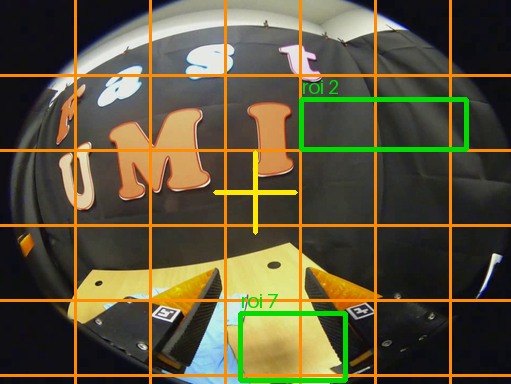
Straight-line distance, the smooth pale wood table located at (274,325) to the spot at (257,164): 573mm.
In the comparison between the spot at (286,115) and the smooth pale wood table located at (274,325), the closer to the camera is the smooth pale wood table located at (274,325).
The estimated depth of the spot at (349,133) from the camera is 635mm.
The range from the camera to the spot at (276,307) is 327mm.
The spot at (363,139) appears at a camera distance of 628mm.
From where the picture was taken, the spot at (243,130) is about 572mm away.
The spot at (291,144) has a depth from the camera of 634mm.
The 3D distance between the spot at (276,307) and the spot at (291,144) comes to 622mm.
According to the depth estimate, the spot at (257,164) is 616mm from the camera.
